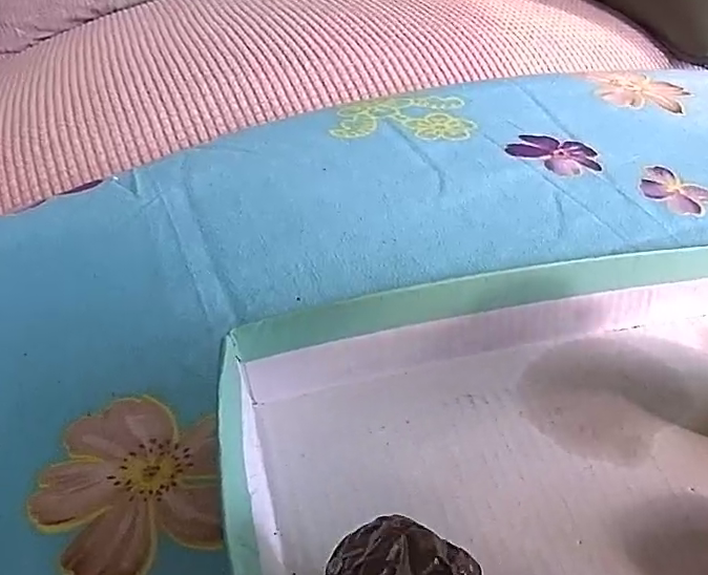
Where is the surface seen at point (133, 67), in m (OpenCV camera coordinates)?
(-0.169, -0.181, 0.468)

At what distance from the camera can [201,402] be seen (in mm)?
207

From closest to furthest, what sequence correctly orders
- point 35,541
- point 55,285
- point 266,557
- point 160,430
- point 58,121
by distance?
point 266,557
point 35,541
point 160,430
point 55,285
point 58,121

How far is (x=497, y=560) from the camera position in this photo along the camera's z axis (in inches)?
5.96

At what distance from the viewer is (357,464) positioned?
6.99 inches

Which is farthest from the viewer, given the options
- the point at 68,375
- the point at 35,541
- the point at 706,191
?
the point at 706,191

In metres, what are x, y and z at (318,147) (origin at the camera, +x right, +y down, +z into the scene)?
(-0.018, -0.074, 0.333)

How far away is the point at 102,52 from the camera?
51.5 centimetres

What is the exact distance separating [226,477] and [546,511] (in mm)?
86

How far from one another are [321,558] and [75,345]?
136 mm

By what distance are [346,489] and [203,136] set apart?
295mm

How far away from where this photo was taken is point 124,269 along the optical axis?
266 millimetres

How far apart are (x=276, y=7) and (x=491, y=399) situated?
0.467 metres

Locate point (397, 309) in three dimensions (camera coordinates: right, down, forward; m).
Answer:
(0.013, 0.006, 0.193)

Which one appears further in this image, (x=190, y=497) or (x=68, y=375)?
(x=68, y=375)

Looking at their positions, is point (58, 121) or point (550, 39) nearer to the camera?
point (58, 121)

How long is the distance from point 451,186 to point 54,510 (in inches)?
8.47

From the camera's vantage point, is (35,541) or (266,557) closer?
(266,557)

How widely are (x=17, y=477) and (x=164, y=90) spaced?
315 millimetres

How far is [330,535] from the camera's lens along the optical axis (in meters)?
0.160

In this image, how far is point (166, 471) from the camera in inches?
7.33

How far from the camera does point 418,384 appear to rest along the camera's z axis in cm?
20.0

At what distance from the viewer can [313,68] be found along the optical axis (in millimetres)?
444
